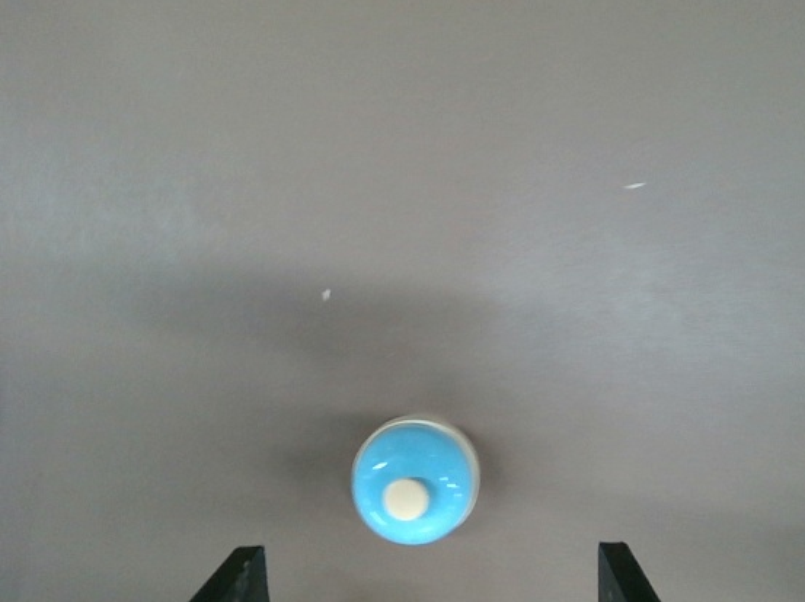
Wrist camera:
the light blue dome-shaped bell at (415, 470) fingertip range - 9.1 centimetres
